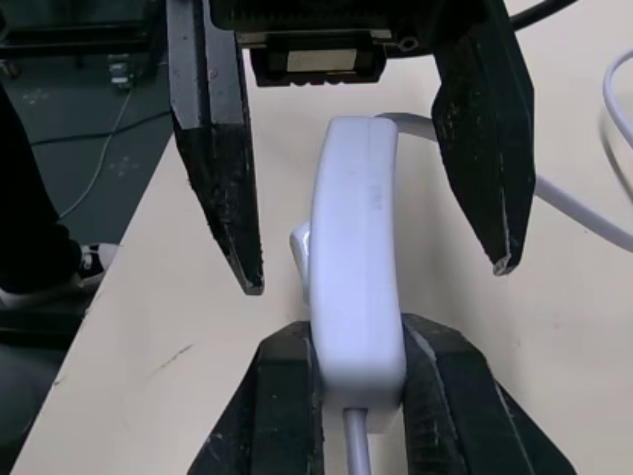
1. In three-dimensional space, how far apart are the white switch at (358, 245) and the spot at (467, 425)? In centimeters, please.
3.5cm
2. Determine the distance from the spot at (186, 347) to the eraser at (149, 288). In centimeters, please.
I can't find the eraser in this picture.
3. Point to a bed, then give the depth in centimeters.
I can't answer that: there isn't a bed in the photo.
